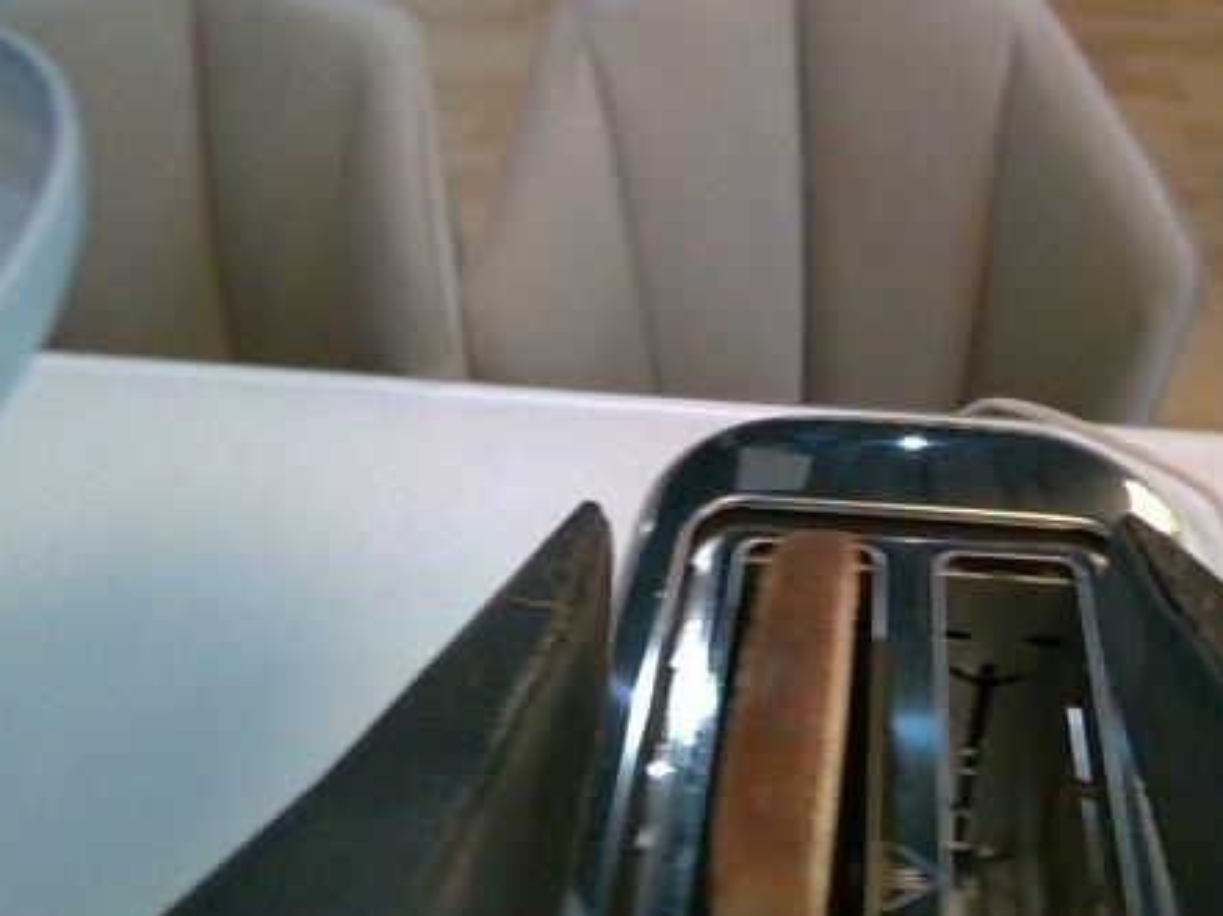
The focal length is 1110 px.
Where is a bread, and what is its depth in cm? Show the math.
Position in the image: (787, 734)
Endpoints: (722, 736), (846, 751)
Size in pixels = sqrt((846 - 722)^2 + (751 - 736)^2) = 125 px
Actual size ≈ 2.4 cm
Distance from the camera = focal length * actual size / size in pixels = 1110 * 2.4 / 125 = 21.3 cm
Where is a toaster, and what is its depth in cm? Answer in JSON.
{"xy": [897, 676], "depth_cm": 26.3}
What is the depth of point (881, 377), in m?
0.853
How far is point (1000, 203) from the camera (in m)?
0.808
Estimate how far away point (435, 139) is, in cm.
72.2
